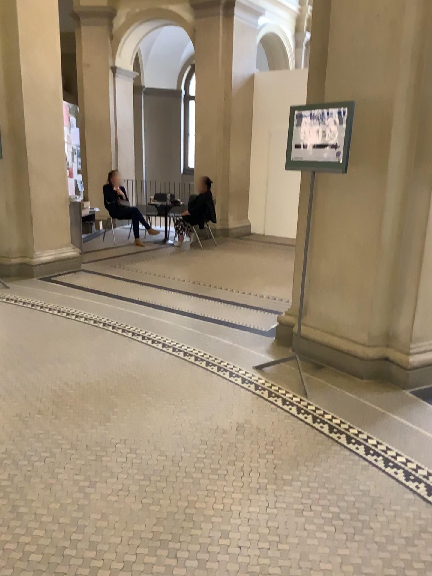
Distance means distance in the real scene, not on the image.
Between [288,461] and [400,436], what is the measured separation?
70cm

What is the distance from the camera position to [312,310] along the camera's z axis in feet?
12.3

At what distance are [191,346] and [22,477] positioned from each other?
1.83 meters

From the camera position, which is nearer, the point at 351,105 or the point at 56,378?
the point at 351,105

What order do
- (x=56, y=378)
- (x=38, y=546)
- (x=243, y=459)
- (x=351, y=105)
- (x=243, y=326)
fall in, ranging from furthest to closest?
(x=243, y=326) > (x=56, y=378) > (x=351, y=105) > (x=243, y=459) > (x=38, y=546)

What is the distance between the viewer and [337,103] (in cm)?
319

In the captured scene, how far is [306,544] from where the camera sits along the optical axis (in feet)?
6.24

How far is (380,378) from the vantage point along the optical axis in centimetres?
334

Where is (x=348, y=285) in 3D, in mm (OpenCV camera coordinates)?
(954, -4, 3469)

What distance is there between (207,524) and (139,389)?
4.21 feet

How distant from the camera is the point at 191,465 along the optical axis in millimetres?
2373

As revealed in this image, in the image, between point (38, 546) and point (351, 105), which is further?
point (351, 105)

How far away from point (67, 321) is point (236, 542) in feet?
9.61

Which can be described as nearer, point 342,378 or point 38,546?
point 38,546

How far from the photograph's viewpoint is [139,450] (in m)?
2.48

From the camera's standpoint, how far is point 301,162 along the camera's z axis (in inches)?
119

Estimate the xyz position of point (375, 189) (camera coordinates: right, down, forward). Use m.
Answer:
(1.06, -0.65, 3.20)

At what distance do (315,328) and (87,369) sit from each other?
1733 mm

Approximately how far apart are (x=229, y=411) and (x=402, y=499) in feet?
3.54

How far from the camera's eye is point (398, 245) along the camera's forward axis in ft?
10.7

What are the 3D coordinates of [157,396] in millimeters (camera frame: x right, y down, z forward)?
(-380, 702, 3070)

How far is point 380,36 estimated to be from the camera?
9.92ft

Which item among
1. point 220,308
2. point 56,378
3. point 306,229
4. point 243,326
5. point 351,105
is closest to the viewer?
point 351,105
